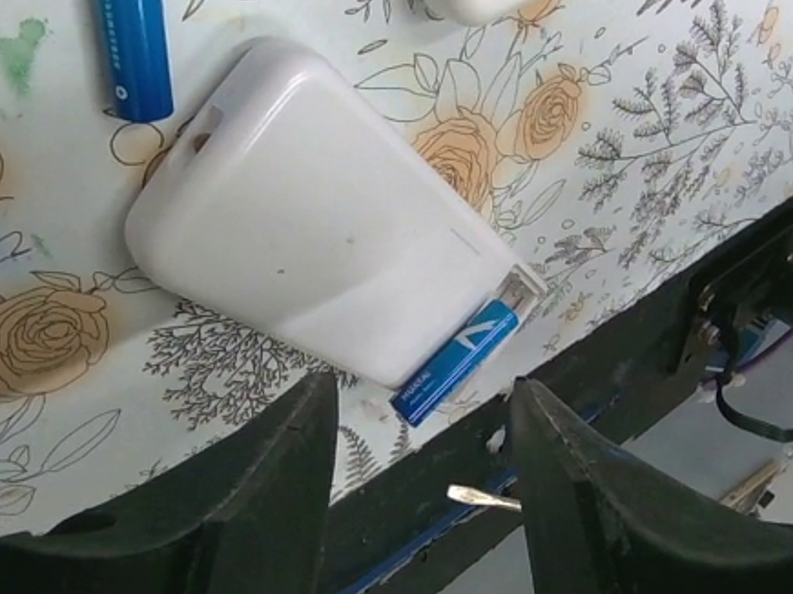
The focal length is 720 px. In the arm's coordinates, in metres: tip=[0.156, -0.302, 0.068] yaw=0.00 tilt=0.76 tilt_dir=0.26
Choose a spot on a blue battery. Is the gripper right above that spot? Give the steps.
Blue battery: at (494, 323)
Going straight down, the gripper lands at: (330, 317)
Gap right in the image ~ 0.049 m
Gap up in the image ~ -0.026 m
Image right, in the arm's axes = (cos(yaw), sin(yaw)) = (cos(0.00), sin(0.00)) = (1.000, 0.000)
Image up, in the arm's axes = (-sin(yaw), cos(yaw)) = (0.000, 1.000)
Move = gap right * image right + gap up * image up = 0.049 * (1.000, 0.000) + (-0.026) * (0.000, 1.000) = (0.049, -0.026) m
Goal = tip + move = (0.156, -0.302) + (0.049, -0.026) = (0.205, -0.328) m
Length of the move = sqrt(0.049**2 + (-0.026)**2) = 0.055 m
Lined up (within 0.02 m)? 0.055 >= 0.02, so no
